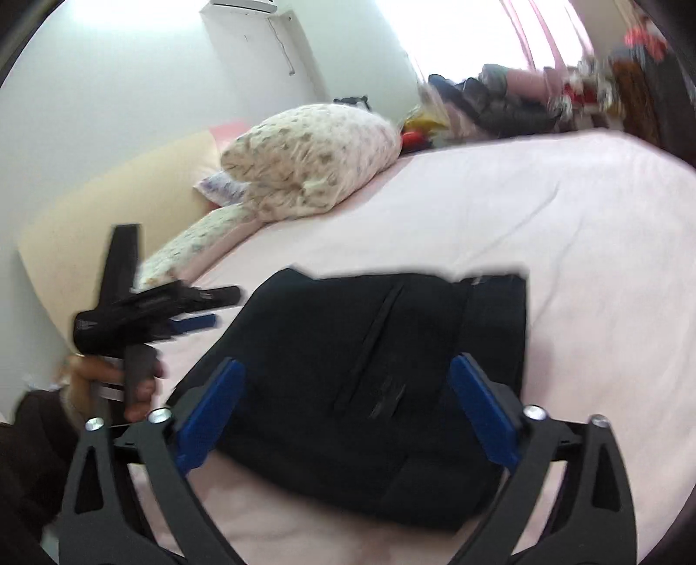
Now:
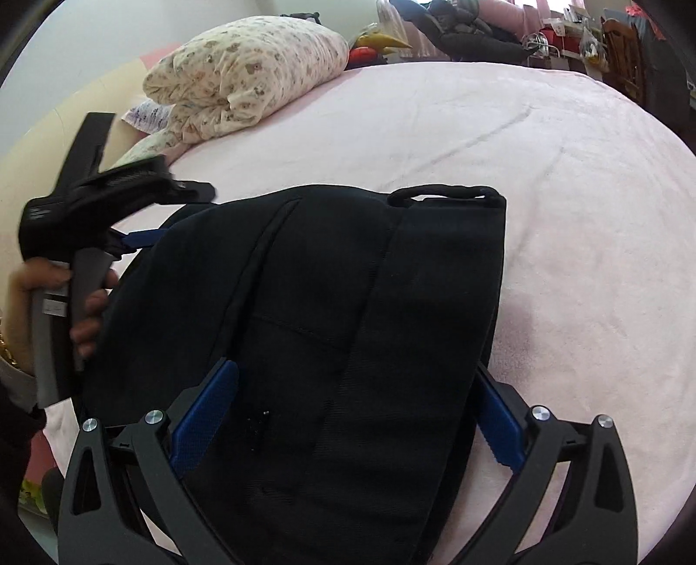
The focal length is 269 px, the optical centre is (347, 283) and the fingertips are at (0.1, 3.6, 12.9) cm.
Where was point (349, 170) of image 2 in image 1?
[421, 258]
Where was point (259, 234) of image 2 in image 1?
[376, 310]
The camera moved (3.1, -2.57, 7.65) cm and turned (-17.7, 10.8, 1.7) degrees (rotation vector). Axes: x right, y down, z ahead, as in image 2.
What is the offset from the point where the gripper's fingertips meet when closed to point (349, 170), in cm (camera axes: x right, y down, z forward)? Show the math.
Match in image 1: (421, 258)
Lens distortion: too large to triangulate
Depth ~ 27.8 cm
Right of the camera ~ 0.3 cm
Down from the camera ~ -12.5 cm
From the fingertips = (right, down, depth) - fingertips = (0.3, -12.5, 27.8) - (0.1, 3.6, 12.9) = (0.2, -16.1, 14.9) cm
Would the fingertips close on that exact spot? no
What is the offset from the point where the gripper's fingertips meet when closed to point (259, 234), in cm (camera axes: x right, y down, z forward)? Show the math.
Match in image 1: (376, 310)
Lens distortion: too large to triangulate
Depth ~ 14.0 cm
Right of the camera ~ -4.8 cm
Down from the camera ~ -2.7 cm
From the fingertips = (right, down, depth) - fingertips = (-4.8, -2.7, 14.0) - (0.1, 3.6, 12.9) = (-4.9, -6.3, 1.1) cm
Would the fingertips close on that exact spot? no
